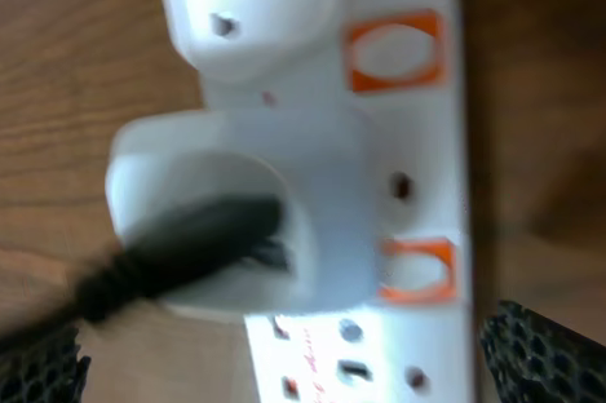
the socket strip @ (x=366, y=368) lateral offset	Right 2.9 cm.
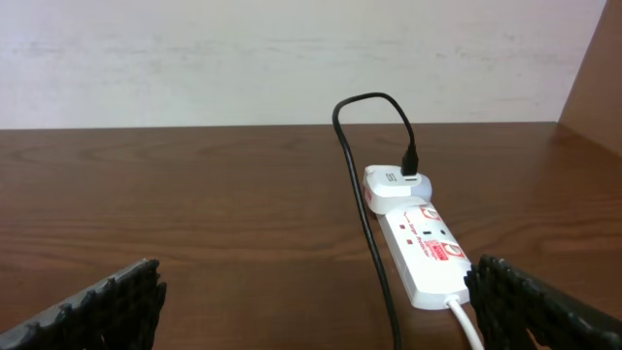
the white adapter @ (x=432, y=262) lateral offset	Right 11.2 cm.
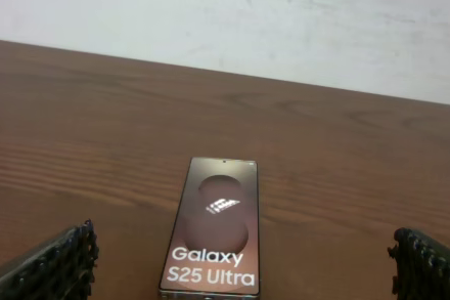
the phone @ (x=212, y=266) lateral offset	Left 3.2 cm.
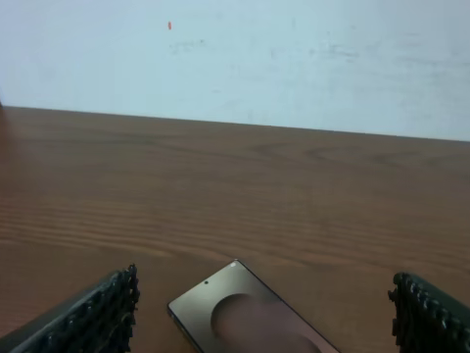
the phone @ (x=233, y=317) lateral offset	Left 3.2 cm.
